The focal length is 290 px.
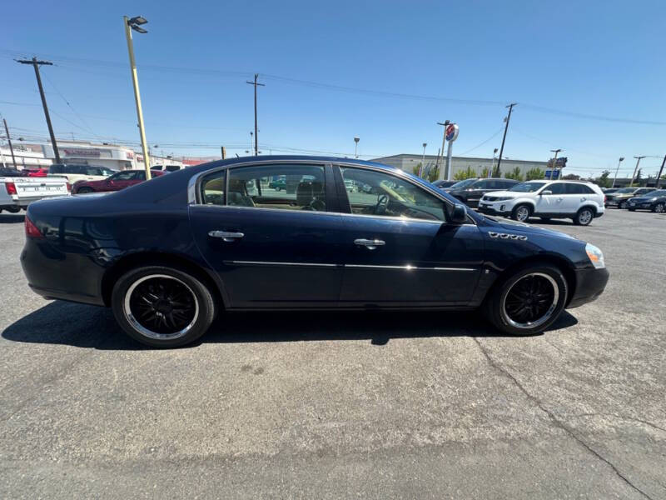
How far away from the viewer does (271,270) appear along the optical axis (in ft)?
7.95

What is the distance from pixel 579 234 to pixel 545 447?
9622 mm

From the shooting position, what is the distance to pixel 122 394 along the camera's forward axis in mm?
1958

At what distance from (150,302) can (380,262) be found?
1972mm

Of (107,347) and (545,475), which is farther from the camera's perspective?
(107,347)

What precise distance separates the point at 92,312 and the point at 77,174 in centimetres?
1892

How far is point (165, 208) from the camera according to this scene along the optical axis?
7.67ft

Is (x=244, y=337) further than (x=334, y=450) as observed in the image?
Yes

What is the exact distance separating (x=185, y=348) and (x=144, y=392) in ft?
1.78

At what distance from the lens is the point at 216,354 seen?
7.97 feet

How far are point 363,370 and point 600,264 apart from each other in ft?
8.58

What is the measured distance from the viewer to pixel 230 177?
250 centimetres

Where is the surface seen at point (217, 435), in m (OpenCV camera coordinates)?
(-0.66, 1.06, 1.68)

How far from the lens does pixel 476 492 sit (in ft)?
4.67

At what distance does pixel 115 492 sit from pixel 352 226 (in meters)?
2.07

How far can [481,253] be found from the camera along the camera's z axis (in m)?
2.62

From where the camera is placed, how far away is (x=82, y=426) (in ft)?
5.61

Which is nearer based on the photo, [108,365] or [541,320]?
[108,365]

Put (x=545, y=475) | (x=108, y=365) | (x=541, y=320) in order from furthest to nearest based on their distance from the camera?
(x=541, y=320) > (x=108, y=365) > (x=545, y=475)

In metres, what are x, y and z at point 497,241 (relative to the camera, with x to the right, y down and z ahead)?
(1.48, -0.08, 2.64)

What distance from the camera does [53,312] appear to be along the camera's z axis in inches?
120

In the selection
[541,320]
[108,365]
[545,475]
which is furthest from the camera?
[541,320]

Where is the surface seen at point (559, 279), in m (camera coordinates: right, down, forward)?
(2.15, 0.28, 2.79)
